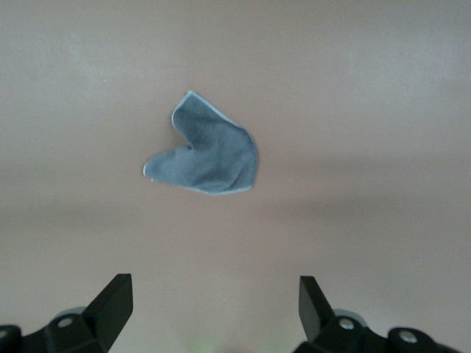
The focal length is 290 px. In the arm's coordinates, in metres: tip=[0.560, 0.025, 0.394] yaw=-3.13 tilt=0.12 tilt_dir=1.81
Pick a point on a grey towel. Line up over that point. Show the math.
Grey towel: pixel (216, 165)
Where the gripper would land: (224, 163)
Error right in the image ≈ -0.014 m
Error up in the image ≈ -0.004 m
Image right, in the arm's axes = (cos(yaw), sin(yaw)) = (cos(-3.13), sin(-3.13)) = (-1.000, -0.012)
Image up, in the arm's axes = (-sin(yaw), cos(yaw)) = (0.012, -1.000)
Move = error right × image right + error up × image up = -0.014 × (-1.000, -0.012) + (-0.004) × (0.012, -1.000) = (0.014, 0.004) m
New position = tip + move = (0.560, 0.025) + (0.014, 0.004) = (0.574, 0.029) m
Length of the move = √(0.014² + 0.004²) = 0.015 m
Lined up before the move (within 0.02 m)? 0.015 < 0.02, so yes
